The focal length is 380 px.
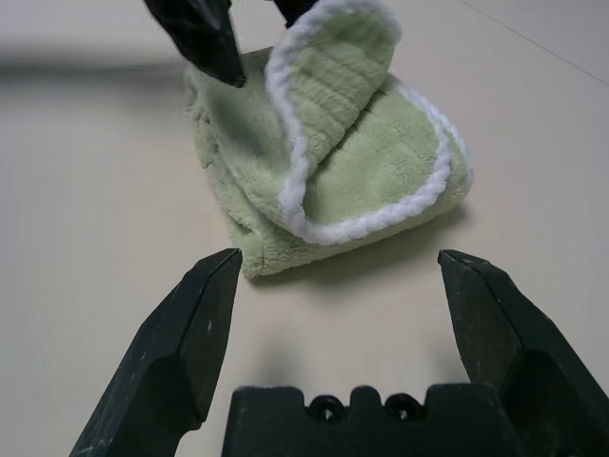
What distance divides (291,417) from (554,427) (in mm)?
50

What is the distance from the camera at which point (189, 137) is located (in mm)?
214

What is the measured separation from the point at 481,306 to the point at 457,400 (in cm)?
3.6

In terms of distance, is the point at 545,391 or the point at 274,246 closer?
the point at 545,391

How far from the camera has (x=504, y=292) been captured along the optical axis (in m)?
0.09

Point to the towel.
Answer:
[381,182]

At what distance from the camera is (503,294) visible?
0.08 metres

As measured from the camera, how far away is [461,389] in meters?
0.06

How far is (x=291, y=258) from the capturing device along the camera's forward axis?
15.9cm

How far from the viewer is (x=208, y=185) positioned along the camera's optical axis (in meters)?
0.19

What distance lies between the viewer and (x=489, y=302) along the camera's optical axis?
8.5 centimetres

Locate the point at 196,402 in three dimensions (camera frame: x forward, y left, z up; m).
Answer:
(0.080, 0.022, -0.037)

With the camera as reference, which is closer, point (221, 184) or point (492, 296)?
point (492, 296)

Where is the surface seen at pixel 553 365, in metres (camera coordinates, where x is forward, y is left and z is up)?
(0.071, -0.048, -0.026)

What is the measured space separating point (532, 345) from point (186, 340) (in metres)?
0.07

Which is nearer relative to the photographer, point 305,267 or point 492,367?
point 492,367

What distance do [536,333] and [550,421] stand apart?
0.02 meters

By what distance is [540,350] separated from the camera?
0.07 m
